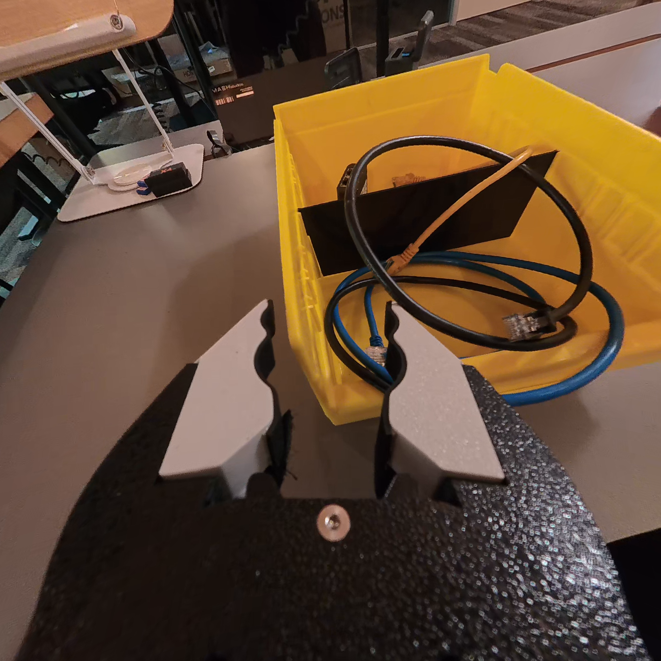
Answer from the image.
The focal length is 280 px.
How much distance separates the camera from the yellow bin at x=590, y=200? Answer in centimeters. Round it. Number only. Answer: 19
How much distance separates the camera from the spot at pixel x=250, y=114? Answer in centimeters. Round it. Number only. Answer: 52
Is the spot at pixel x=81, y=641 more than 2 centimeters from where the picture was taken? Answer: yes
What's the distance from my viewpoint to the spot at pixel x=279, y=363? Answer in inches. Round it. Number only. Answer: 9
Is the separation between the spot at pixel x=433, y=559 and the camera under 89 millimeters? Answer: yes
